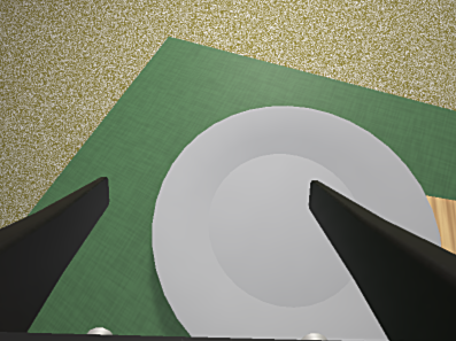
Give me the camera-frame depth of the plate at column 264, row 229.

31.1 cm

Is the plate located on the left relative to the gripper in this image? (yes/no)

no

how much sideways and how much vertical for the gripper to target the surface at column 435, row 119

25.4 cm right, then 0.9 cm up

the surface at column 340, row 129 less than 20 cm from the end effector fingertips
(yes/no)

no

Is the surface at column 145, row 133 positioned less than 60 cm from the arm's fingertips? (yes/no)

yes

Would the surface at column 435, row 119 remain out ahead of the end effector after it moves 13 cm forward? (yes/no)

yes

